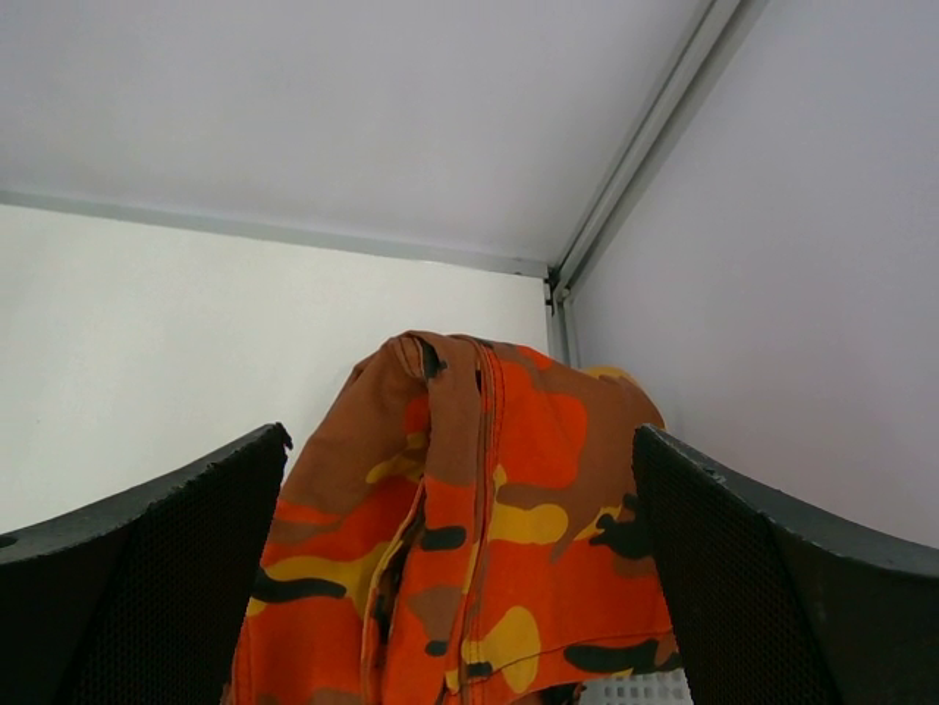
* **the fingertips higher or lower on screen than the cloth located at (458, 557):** higher
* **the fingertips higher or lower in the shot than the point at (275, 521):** higher
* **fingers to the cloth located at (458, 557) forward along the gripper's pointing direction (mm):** 28
